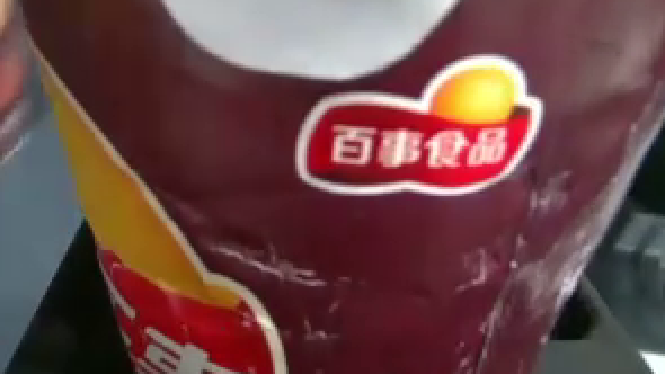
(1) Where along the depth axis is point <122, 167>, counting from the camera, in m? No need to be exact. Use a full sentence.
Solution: The distance between the lens and point <122, 167> is 0.05 metres.
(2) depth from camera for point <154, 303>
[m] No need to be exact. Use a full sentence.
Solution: Seen from the camera, point <154, 303> lies at a depth of 0.06 metres.
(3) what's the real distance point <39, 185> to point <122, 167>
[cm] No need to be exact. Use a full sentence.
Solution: The distance of point <39, 185> from point <122, 167> is about 30 centimetres.
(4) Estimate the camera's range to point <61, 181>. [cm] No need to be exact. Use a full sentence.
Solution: Measured from the camera, point <61, 181> is 33 centimetres away.
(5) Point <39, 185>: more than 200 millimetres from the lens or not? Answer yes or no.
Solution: yes
